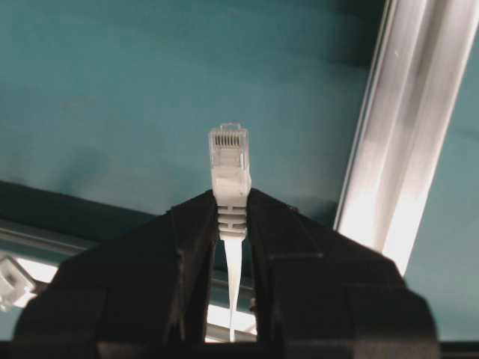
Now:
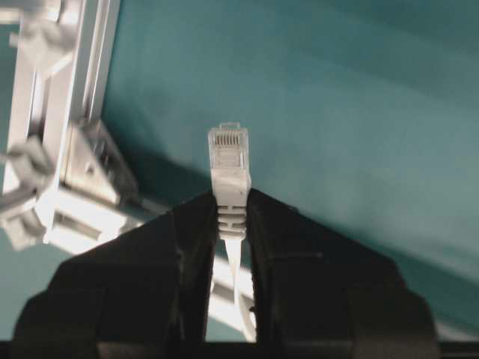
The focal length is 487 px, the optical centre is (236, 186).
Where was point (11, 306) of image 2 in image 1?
out of view
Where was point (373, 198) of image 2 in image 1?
[15, 152]
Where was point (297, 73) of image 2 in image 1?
out of view
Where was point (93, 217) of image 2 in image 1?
out of view
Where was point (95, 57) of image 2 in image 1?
out of view
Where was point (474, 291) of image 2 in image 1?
[110, 216]
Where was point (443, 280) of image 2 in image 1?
[86, 211]
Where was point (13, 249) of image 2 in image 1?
out of view
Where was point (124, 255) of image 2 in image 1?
on the gripper
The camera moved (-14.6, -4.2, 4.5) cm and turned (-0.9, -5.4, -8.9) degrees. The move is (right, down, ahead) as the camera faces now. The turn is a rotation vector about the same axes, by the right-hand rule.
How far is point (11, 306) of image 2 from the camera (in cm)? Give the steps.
Same point in image 1: out of view, so can't triangulate
Depth by eye: about 30.4 cm
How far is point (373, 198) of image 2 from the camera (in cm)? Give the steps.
Same point in image 1: (15, 152)
Lens distortion: small
Corrected for the turn = (15, 152) rotated by (0.9, 5.4, 8.9) degrees = (76, 117)
Shift in x = 76 - 373 = -297 px
Pixels from centre = 76 - 236 = -160 px
Depth = (focal length * move right - pixels from centre * move ahead) / shift = (487 * (-14.6) - (-160) * 4.5) / (-297) = (-7110.2 - (-720)) / (-297) = -6390.2 / (-297) = 21.5 cm
